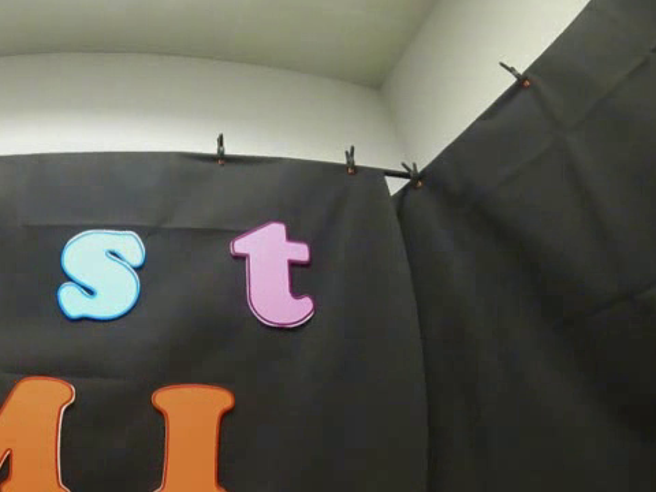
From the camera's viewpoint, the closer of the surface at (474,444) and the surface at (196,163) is the surface at (474,444).
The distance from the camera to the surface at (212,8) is 2215 millimetres.
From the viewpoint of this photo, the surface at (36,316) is 742 millimetres away.
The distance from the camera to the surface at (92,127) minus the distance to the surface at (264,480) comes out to 1288 millimetres.
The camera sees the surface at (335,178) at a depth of 1250 millimetres.
